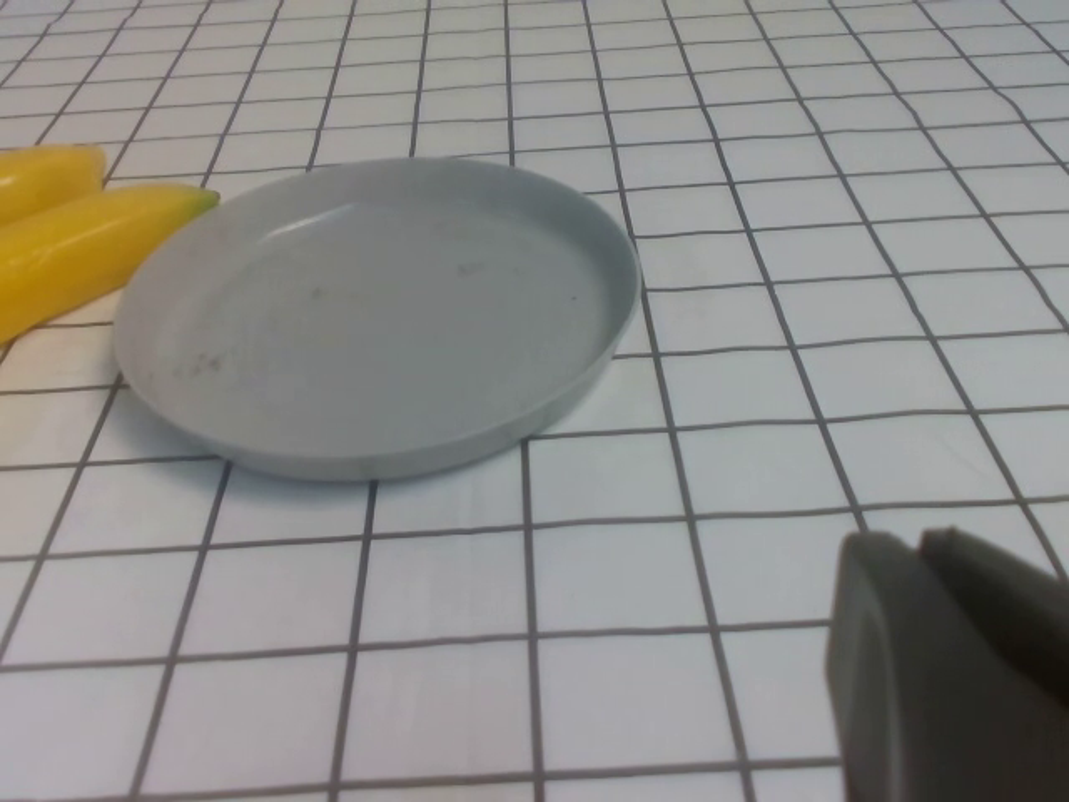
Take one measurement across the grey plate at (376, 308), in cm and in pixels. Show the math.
Actual span ~ 18.6 cm
Opposite edges: (116, 319), (632, 319)
Span in the image = 632 - 116 = 516 px
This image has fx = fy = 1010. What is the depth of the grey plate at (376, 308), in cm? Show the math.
Distance = focal length * actual span / span in the image = 1010 * 18.6 / 516 = 36.4 cm
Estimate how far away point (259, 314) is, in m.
0.394
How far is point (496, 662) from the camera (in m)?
0.267
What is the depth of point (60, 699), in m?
0.268
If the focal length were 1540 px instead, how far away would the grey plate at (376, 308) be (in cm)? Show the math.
Distance = focal length * actual span / span in the image = 1540 * 18.6 / 516 = 55.5 cm
